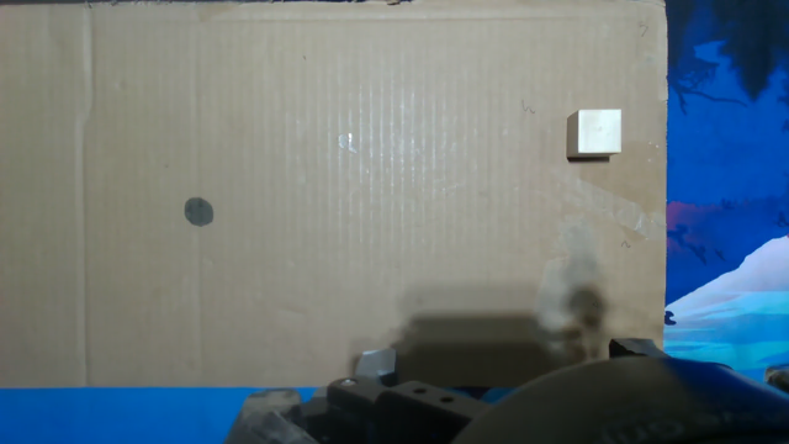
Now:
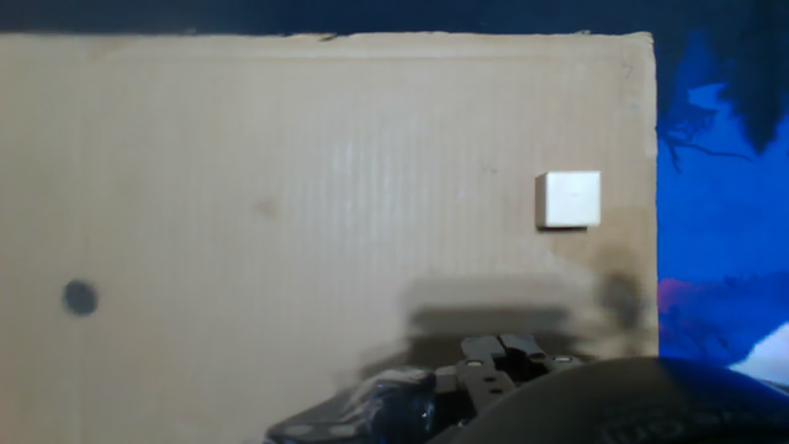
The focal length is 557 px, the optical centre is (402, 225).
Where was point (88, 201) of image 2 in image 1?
[203, 136]
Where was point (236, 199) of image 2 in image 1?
[321, 134]
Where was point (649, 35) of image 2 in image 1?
[661, 0]
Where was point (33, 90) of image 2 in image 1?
[158, 45]
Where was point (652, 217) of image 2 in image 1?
[663, 150]
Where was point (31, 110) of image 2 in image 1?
[156, 61]
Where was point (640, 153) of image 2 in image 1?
[654, 97]
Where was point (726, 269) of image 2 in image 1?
[724, 194]
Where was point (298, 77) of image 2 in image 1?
[372, 34]
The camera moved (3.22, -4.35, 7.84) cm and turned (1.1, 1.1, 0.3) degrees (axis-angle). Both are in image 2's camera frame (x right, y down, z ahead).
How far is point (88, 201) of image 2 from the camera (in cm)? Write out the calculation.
Match in image 1: (203, 136)
Lens distortion: small
Corrected for the turn = (203, 136) rotated by (-1.1, -1.1, -0.3) degrees = (191, 147)
Disparity in x = 191 - 88 = 103 px
Pixels from centre = 191 - 402 = -211 px
Depth = (focal length * move right - pixels from centre * move ahead) / disparity = (557 * 3.22 - (-211) * 7.84) / 103 = (1793.54 - (-1654.24)) / 103 = 3447.78 / 103 = 33.5 cm
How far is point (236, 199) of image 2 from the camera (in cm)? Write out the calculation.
Match in image 1: (321, 134)
Lens distortion: small
Corrected for the turn = (321, 134) rotated by (-1.1, -1.1, -0.3) degrees = (310, 145)
Disparity in x = 310 - 236 = 74 px
Pixels from centre = 310 - 402 = -92 px
Depth = (focal length * move right - pixels from centre * move ahead) / disparity = (557 * 3.22 - (-92) * 7.84) / 74 = (1793.54 - (-721.28)) / 74 = 2514.82 / 74 = 34.0 cm
